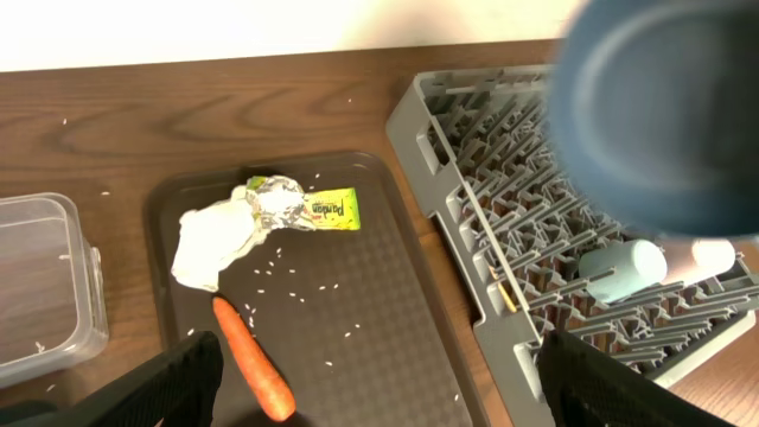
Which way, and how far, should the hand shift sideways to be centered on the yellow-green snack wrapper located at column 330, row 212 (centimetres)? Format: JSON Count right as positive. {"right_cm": -7}
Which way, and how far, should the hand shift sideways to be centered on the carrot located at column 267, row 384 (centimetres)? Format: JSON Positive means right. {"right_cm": -11}
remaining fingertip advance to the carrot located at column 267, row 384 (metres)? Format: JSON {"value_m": 0.18}
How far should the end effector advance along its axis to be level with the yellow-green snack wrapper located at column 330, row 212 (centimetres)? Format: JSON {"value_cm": 36}
